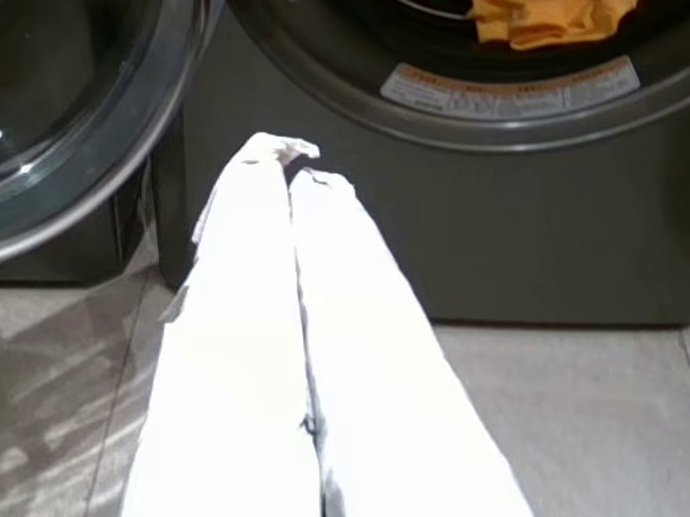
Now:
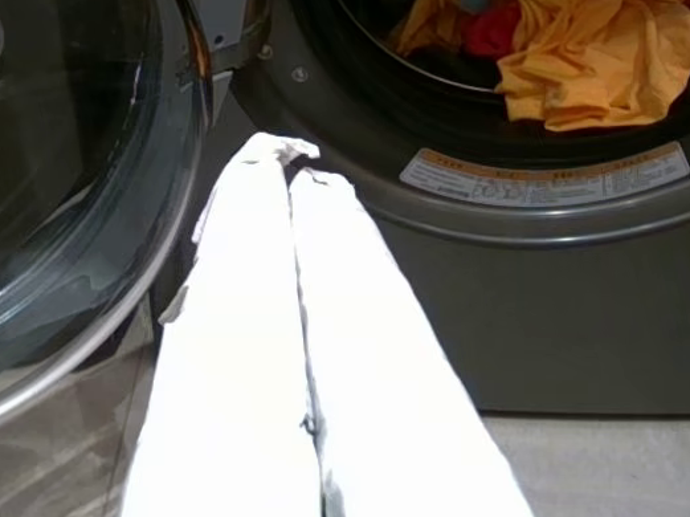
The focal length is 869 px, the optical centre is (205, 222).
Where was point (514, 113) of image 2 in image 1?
[483, 35]
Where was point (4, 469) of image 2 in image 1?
[21, 370]
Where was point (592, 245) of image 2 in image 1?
[553, 153]
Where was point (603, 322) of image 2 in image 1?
[565, 230]
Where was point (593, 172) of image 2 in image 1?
[553, 86]
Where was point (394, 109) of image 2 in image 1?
[375, 28]
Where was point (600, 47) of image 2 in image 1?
out of view
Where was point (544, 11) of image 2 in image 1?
out of view
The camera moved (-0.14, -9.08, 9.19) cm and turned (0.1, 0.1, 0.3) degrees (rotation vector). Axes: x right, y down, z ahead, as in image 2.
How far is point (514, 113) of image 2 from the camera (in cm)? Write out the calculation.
Same point in image 1: (483, 35)
Lens distortion: small
Without the rotation = (483, 35) rotated by (-0.1, -0.1, -0.3) degrees = (480, 35)
Disparity in y = 35 - 113 = -78 px
Pixels from centre = 35 - 222 = -187 px
Depth = (focal length * move down - pixels from centre * move ahead) / disparity = (869 * (-9.08) - (-187) * 9.19) / (-78) = (-7890.52 - (-1718.53)) / (-78) = -6171.99 / (-78) = 79.1 cm
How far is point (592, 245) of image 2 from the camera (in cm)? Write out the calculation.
Same point in image 1: (553, 153)
Lens distortion: small
Without the rotation = (553, 153) rotated by (-0.1, -0.1, -0.3) degrees = (551, 153)
Disparity in y = 153 - 245 = -92 px
Pixels from centre = 153 - 222 = -69 px
Depth = (focal length * move down - pixels from centre * move ahead) / disparity = (869 * (-9.08) - (-69) * 9.19) / (-92) = (-7890.52 - (-634.11)) / (-92) = -7256.41 / (-92) = 78.9 cm
